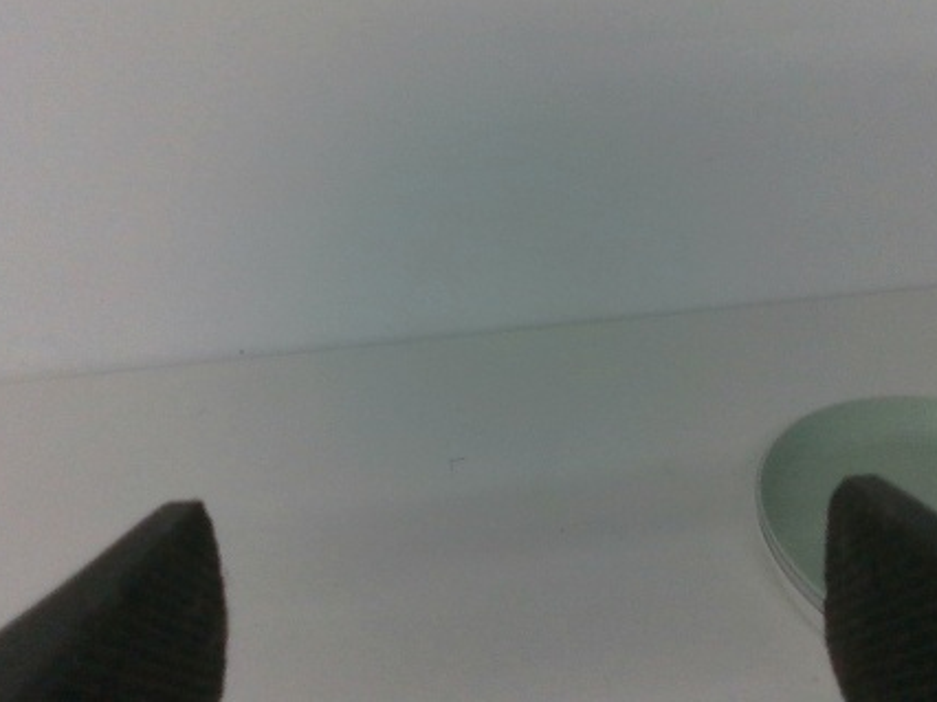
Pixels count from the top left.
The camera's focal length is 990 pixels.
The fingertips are 0.260 m off the work surface.
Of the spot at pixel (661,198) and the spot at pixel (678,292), the spot at pixel (678,292) is lower.
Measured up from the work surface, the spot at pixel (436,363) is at 0.000 m.
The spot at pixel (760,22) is 0.189 m above the work surface.
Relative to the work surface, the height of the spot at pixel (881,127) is 0.123 m.
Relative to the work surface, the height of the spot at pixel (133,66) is 0.182 m.
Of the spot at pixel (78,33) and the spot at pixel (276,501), the spot at pixel (78,33) is higher.
